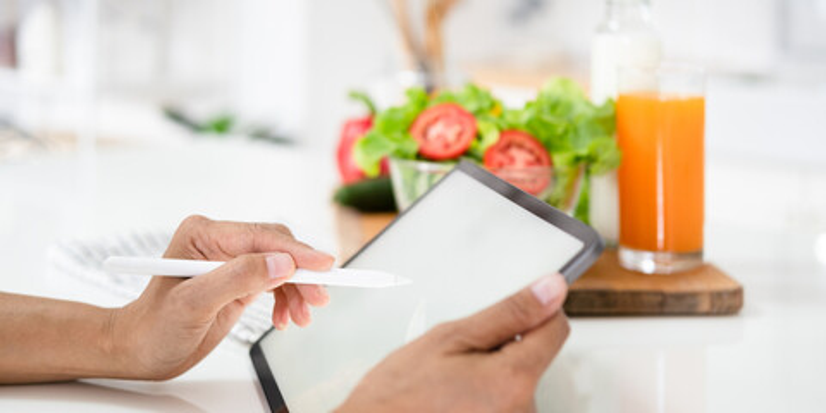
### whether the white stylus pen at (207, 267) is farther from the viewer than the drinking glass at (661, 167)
no

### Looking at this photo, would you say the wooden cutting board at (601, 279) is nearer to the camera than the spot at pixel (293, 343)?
no

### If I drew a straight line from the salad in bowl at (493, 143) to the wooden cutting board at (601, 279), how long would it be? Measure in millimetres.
It comes to 142 mm.

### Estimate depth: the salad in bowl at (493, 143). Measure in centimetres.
It's 115.7 cm away.

